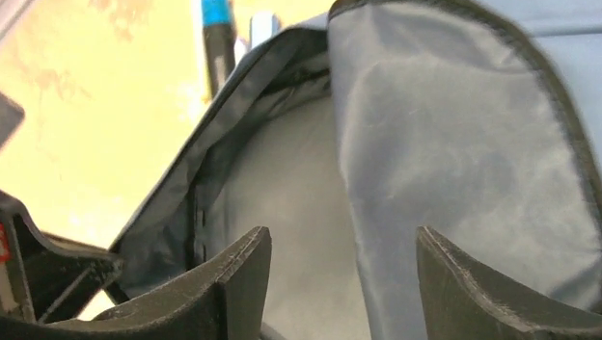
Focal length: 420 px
- How far is pixel (47, 71) from me, looking through this camera? Reply in plain English.
- The distance between the camera and pixel (47, 71) comes out to 0.464 meters.
- What is the distance between the camera and pixel (598, 275)? Reply in plain English.
- The distance from the camera to pixel (598, 275) is 0.188 meters.
- In this photo, does pixel (471, 70) lie less than 0.4 meters from the point the shot was taken from?
- Yes.
- For this image, determine the depth of pixel (94, 267). Reply in plain English.
- Looking through the camera, pixel (94, 267) is about 0.269 meters away.
